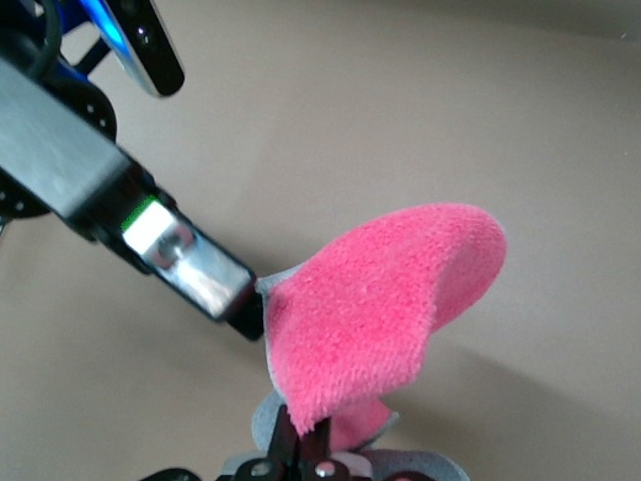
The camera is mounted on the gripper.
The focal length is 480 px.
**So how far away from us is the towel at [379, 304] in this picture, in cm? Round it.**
That's 15 centimetres.

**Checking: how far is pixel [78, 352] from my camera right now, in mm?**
I'd say 662 millimetres.

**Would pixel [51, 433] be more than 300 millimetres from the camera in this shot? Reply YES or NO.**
YES

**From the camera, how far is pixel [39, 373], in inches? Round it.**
27 inches, roughly.

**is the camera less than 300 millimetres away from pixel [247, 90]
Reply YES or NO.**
NO

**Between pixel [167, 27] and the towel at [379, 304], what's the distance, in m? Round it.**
roughly 0.75 metres

